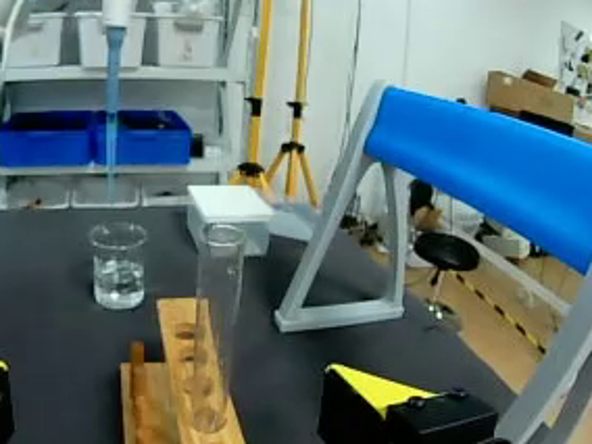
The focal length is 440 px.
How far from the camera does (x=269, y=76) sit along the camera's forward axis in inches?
94.50

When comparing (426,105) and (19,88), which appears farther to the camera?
(19,88)

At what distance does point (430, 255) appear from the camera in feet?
5.924

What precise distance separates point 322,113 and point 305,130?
148 mm

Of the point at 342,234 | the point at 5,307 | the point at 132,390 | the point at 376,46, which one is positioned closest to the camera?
the point at 132,390

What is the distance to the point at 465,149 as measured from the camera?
1.012 ft

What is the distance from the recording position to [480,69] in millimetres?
3059

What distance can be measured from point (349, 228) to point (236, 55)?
130.7 cm

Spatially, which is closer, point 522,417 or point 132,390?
point 522,417

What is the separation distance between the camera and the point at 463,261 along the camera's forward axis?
1791 millimetres

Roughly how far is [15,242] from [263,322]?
0.386m

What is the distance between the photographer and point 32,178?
73.04 inches

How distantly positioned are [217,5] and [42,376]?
1.619 metres

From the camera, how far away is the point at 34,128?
1.876 m

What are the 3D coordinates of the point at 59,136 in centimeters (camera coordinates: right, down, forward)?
(-94.6, -35.7, 157.8)

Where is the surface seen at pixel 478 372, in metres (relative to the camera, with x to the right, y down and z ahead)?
(0.215, 0.162, 0.447)

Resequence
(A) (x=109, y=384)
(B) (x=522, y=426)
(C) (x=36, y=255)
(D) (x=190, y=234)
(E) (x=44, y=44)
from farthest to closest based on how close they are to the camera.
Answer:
1. (E) (x=44, y=44)
2. (D) (x=190, y=234)
3. (C) (x=36, y=255)
4. (A) (x=109, y=384)
5. (B) (x=522, y=426)

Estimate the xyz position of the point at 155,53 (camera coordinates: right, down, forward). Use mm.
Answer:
(-570, -727, 1712)

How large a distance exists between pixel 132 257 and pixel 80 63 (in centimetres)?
163.3

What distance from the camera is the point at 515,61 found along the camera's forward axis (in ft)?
10.475

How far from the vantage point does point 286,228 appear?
66.4 centimetres

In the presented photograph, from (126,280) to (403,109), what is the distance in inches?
13.05

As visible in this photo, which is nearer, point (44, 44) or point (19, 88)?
point (44, 44)
